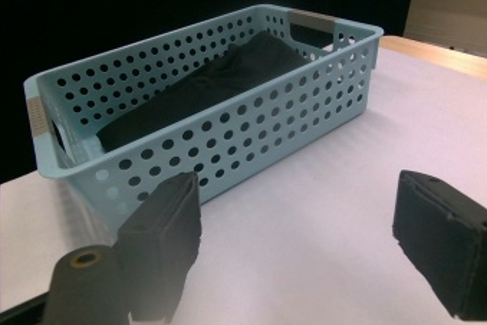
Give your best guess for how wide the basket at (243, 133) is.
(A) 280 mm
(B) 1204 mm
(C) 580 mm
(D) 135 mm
(A)
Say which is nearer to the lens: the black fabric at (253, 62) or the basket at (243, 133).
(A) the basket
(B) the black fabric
(A)
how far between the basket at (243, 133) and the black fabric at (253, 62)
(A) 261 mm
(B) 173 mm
(B)
